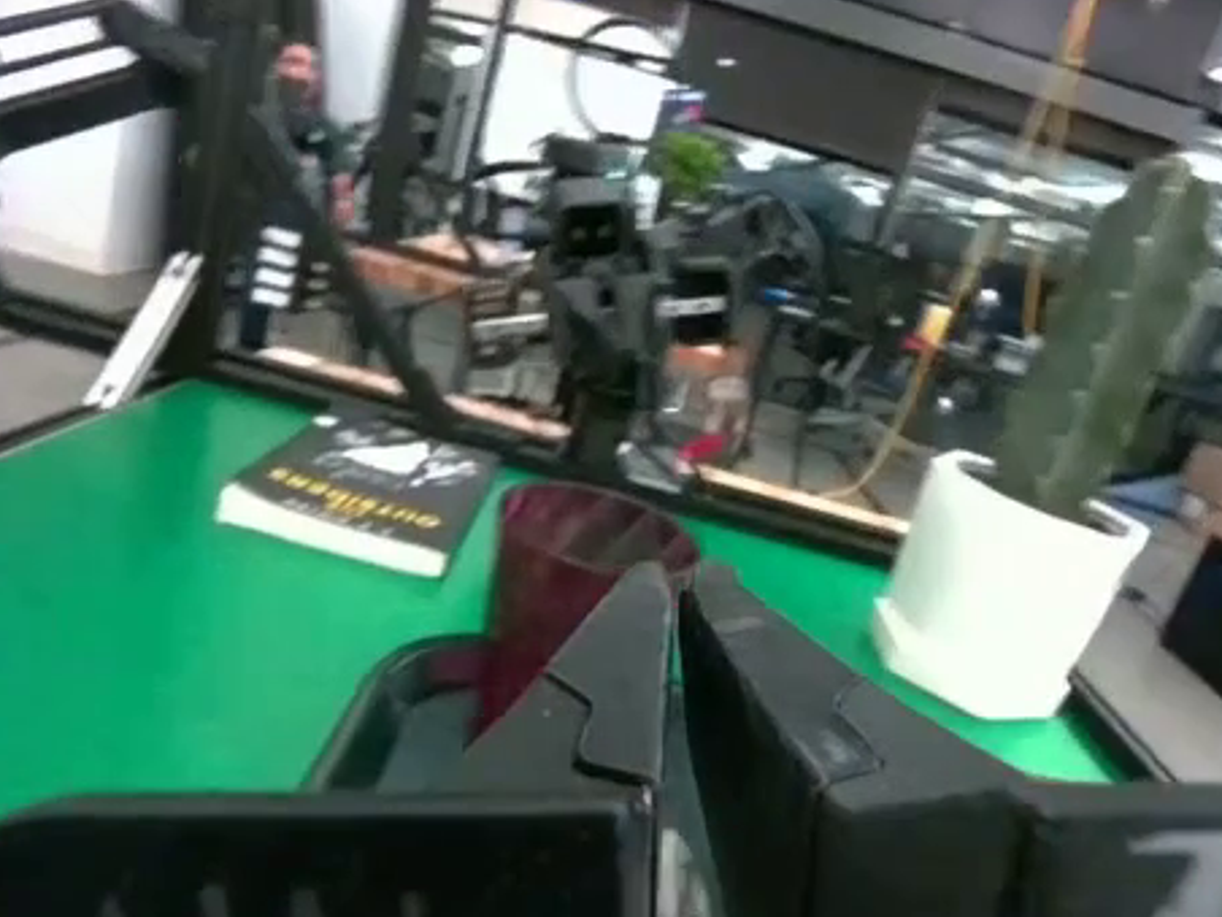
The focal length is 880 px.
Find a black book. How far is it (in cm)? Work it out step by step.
Location: (371, 493)
Endpoints: (264, 459), (472, 519)
Apparent size = √((472 - 264)² + (519 - 459)²) = 216 px
Actual size ≈ 14.6 cm
Distance = focal length × actual size / apparent size = 880 × 14.6 / 216 = 59.5 cm
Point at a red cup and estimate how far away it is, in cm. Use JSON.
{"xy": [579, 534], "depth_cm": 41.3}
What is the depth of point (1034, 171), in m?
4.67
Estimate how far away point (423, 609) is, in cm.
50.9
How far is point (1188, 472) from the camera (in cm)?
516.9
